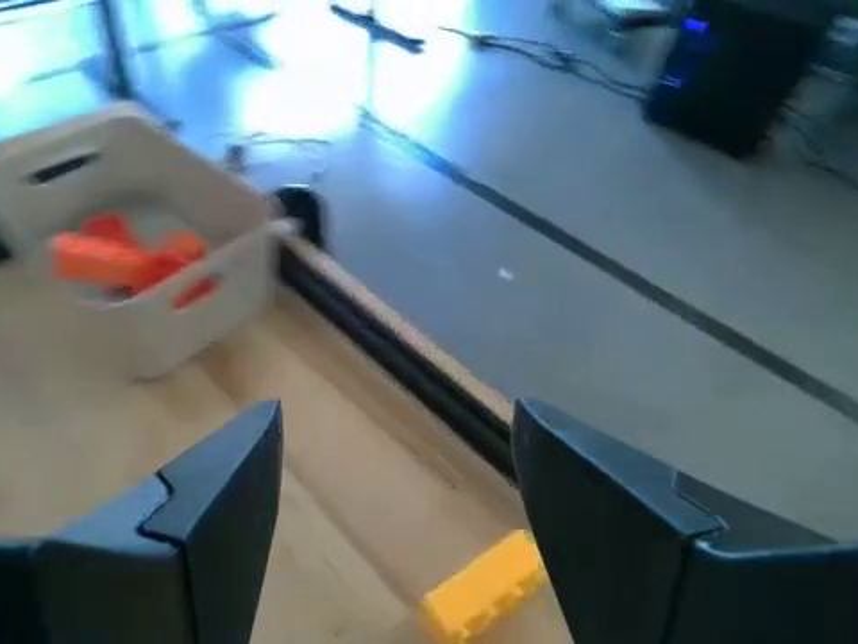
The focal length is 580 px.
For the lone yellow block at <485, 582>, give the up-or-down offset from the gripper's boresight in the wrist image. Give it in millimeters. Down 158 mm.
the depth at the lone yellow block at <485, 582>? Give it in millimeters. 277 mm.
From the wrist camera view, is the lone yellow block at <485, 582> on the gripper's left side? (yes/no) No.
